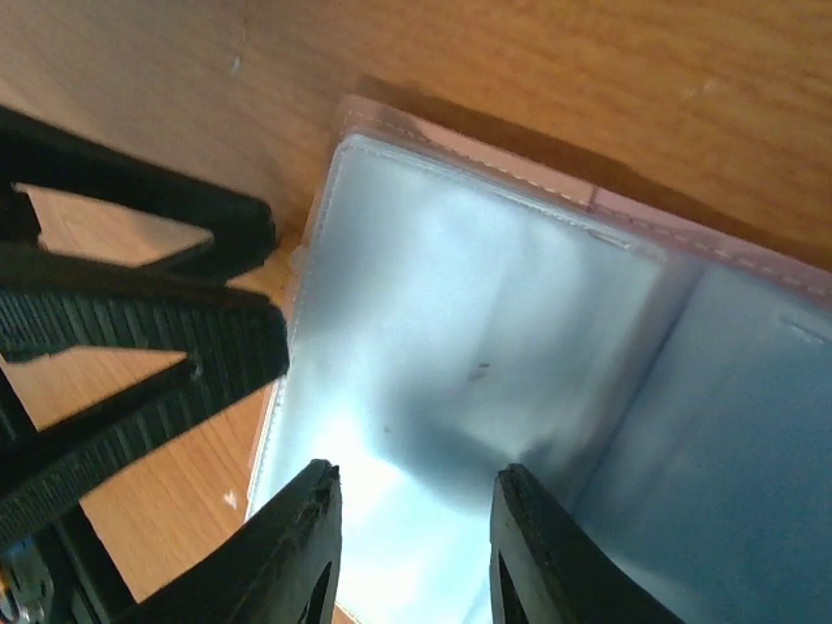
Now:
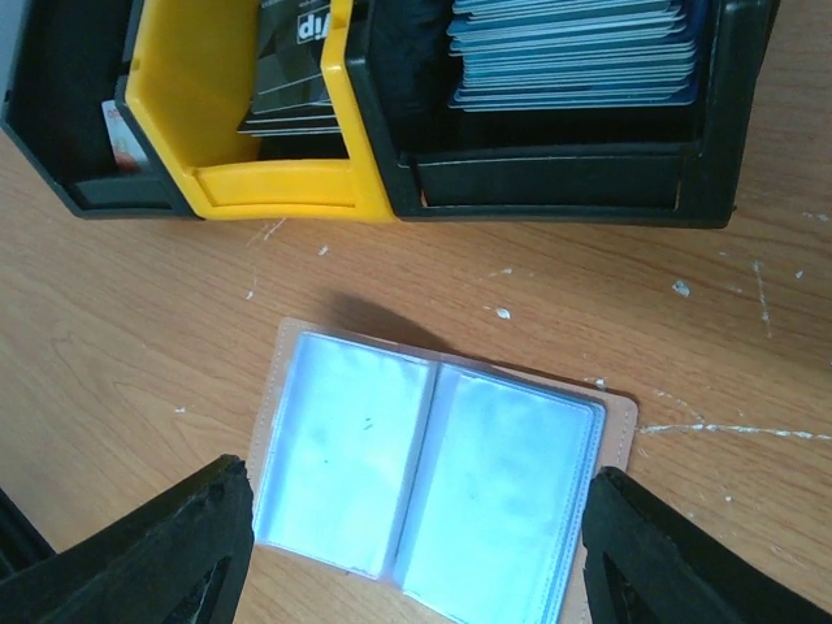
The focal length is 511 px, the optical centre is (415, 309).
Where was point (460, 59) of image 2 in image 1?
out of view
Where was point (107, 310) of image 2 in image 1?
[40, 91]
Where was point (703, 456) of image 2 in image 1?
out of view
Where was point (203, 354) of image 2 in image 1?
hidden
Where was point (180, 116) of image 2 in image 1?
out of view
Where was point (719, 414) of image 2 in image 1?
out of view
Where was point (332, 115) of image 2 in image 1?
out of view
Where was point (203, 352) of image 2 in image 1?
hidden
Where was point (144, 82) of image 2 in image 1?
out of view
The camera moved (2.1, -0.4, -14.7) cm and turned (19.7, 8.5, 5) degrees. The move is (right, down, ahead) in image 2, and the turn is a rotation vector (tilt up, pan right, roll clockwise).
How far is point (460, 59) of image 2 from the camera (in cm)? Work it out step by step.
In image 1: out of view, so can't triangulate
Estimated depth ≈ 21.9 cm
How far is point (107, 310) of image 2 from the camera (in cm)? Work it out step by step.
In image 1: (40, 91)
Lens distortion: small
Without the rotation = (40, 91) rotated by (-19.7, -8.5, -5) degrees = (-67, 301)
Disparity in x = -67 - 107 = -174 px
Pixels from centre = -67 - 415 = -482 px
Depth = (focal length × move right - pixels from centre × move ahead) / disparity = (511 × 2.1 - (-482) × (-14.7)) / (-174) = (1073.1 - 7085.4) / (-174) = -6012.3 / (-174) = 34.6 cm
